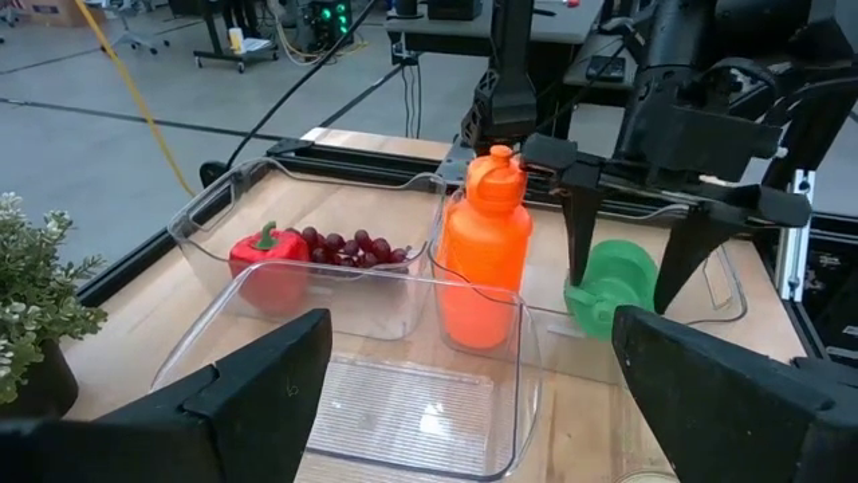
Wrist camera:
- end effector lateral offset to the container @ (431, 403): 12 mm left.
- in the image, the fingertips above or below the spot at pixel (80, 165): Below.
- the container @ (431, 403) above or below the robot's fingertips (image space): Below.
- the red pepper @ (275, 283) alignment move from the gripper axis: 157 mm left, then 116 mm down.
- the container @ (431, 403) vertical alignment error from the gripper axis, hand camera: 204 mm down.
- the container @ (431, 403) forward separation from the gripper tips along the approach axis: 214 mm.
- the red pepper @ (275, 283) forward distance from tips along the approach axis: 270 mm.
